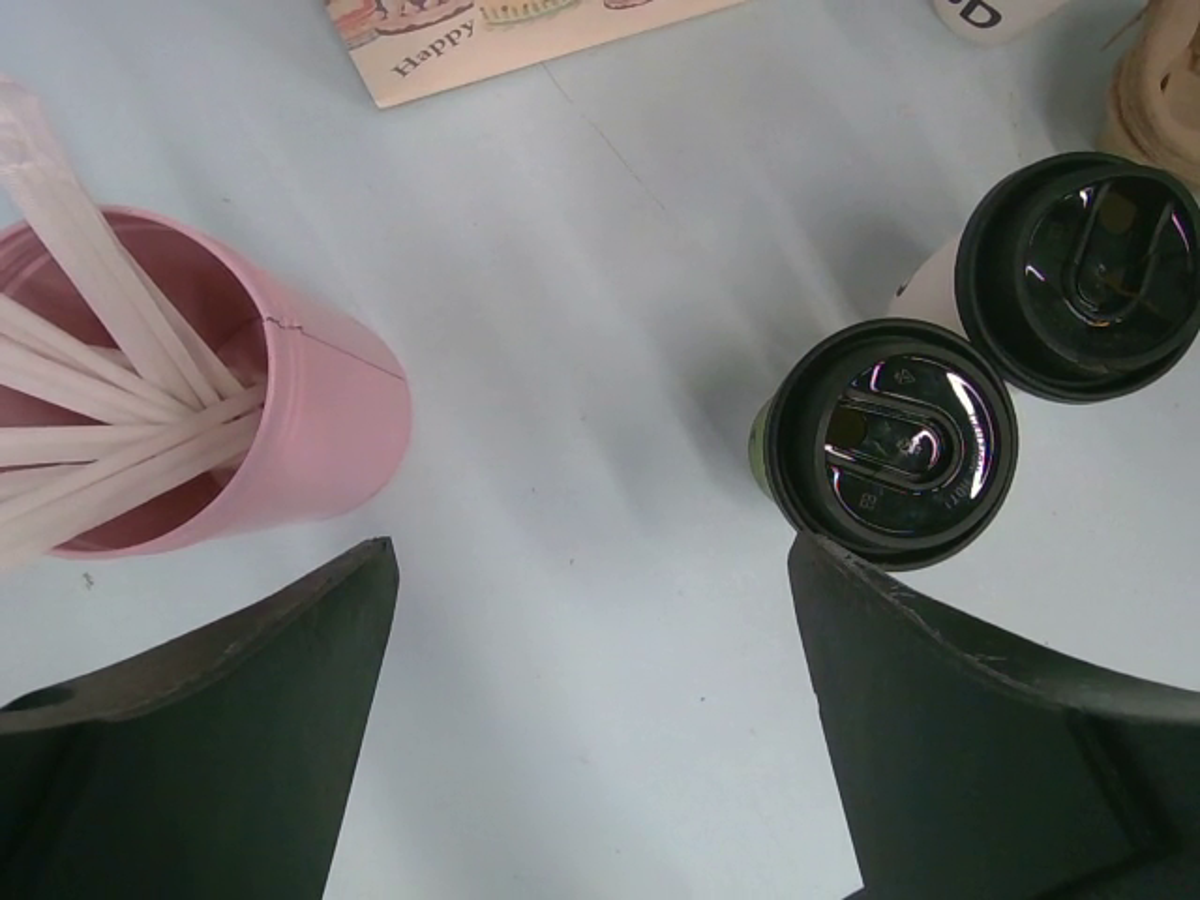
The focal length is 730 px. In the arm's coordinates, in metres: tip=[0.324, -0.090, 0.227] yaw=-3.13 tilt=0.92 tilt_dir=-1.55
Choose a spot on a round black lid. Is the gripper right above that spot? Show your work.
Round black lid: pixel (893, 420)
Going straight down, the gripper lands at: (608, 509)
Error right in the image ≈ 0.099 m
Error up in the image ≈ 0.033 m
Image right, in the arm's axes = (cos(yaw), sin(yaw)) = (cos(-3.13), sin(-3.13)) = (-1.000, -0.012)
Image up, in the arm's axes = (-sin(yaw), cos(yaw)) = (0.012, -1.000)
Move = error right * image right + error up * image up = 0.099 * (-1.000, -0.012) + 0.033 * (0.012, -1.000) = (-0.099, -0.034) m
New position = tip + move = (0.324, -0.090) + (-0.099, -0.034) = (0.225, -0.124) m
Distance to move = sqrt((-0.099)^2 + (-0.034)^2) = 0.105 m
Lined up (within 0.02 m)? 0.105 >= 0.02, so no
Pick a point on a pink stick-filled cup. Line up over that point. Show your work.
Pink stick-filled cup: pixel (330, 441)
Going straight down, the gripper lands at: (608, 509)
Error right in the image ≈ -0.100 m
Error up in the image ≈ 0.028 m
Image right, in the arm's axes = (cos(yaw), sin(yaw)) = (cos(-3.13), sin(-3.13)) = (-1.000, -0.012)
Image up, in the arm's axes = (-sin(yaw), cos(yaw)) = (0.012, -1.000)
Move = error right * image right + error up * image up = -0.100 * (-1.000, -0.012) + 0.028 * (0.012, -1.000) = (0.100, -0.027) m
New position = tip + move = (0.324, -0.090) + (0.100, -0.027) = (0.424, -0.117) m
Distance to move = sqrt(0.100^2 + (-0.027)^2) = 0.104 m
Already lined up (within 0.02 m)? 0.104 >= 0.02, so no
